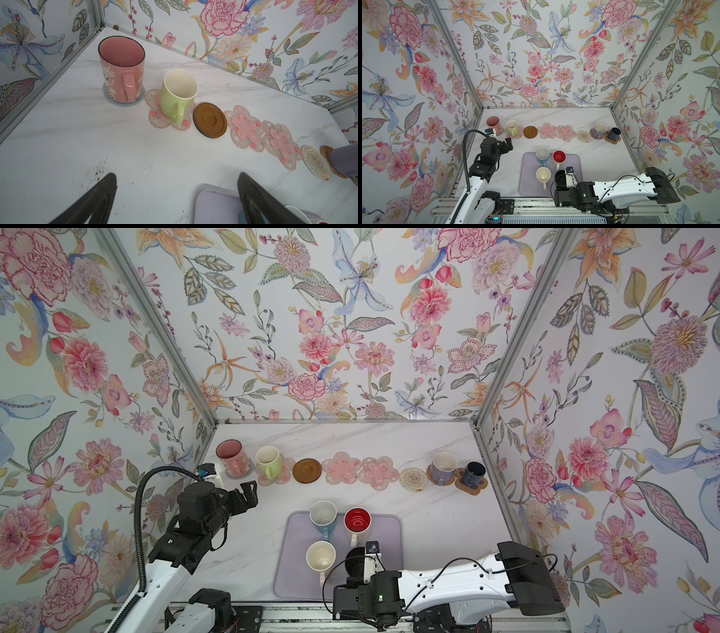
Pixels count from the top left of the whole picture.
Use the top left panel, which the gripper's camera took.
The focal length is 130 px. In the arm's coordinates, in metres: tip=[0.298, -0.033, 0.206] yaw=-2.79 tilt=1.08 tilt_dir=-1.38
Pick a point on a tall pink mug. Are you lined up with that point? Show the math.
Tall pink mug: at (122, 69)
Where the gripper would land, going straight down: (148, 193)
Gap right in the image: about -0.081 m
Gap up in the image: about 0.178 m
Image right, in the arm's axes = (cos(yaw), sin(yaw)) = (cos(-2.79), sin(-2.79)) = (-0.939, -0.344)
Image up, in the arm's axes = (-sin(yaw), cos(yaw)) = (0.344, -0.939)
Move = gap right * image right + gap up * image up = -0.081 * (-0.939, -0.344) + 0.178 * (0.344, -0.939) = (0.137, -0.139) m
New position = tip + move = (0.298, -0.033) + (0.137, -0.139) = (0.435, -0.172) m
Length of the move = sqrt(0.137^2 + (-0.139)^2) = 0.195 m
Lined up (within 0.02 m)? 0.195 >= 0.02, so no
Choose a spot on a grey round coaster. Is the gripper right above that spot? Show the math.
Grey round coaster: at (116, 103)
Where the gripper would land, going straight down: (148, 193)
Gap right in the image: about -0.103 m
Gap up in the image: about 0.181 m
Image right, in the arm's axes = (cos(yaw), sin(yaw)) = (cos(-2.79), sin(-2.79)) = (-0.939, -0.344)
Image up, in the arm's axes = (-sin(yaw), cos(yaw)) = (0.344, -0.939)
Move = gap right * image right + gap up * image up = -0.103 * (-0.939, -0.344) + 0.181 * (0.344, -0.939) = (0.159, -0.135) m
New position = tip + move = (0.298, -0.033) + (0.159, -0.135) = (0.457, -0.168) m
Length of the move = sqrt(0.159^2 + (-0.135)^2) = 0.209 m
Lined up (within 0.02 m)? 0.209 >= 0.02, so no
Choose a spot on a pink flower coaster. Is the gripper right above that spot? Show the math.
Pink flower coaster: at (154, 116)
Where the gripper would land, going straight down: (148, 193)
Gap right in the image: about -0.002 m
Gap up in the image: about 0.165 m
Image right, in the arm's axes = (cos(yaw), sin(yaw)) = (cos(-2.79), sin(-2.79)) = (-0.939, -0.344)
Image up, in the arm's axes = (-sin(yaw), cos(yaw)) = (0.344, -0.939)
Move = gap right * image right + gap up * image up = -0.002 * (-0.939, -0.344) + 0.165 * (0.344, -0.939) = (0.059, -0.154) m
New position = tip + move = (0.298, -0.033) + (0.059, -0.154) = (0.357, -0.187) m
Length of the move = sqrt(0.059^2 + (-0.154)^2) = 0.165 m
Lined up (within 0.02 m)? 0.165 >= 0.02, so no
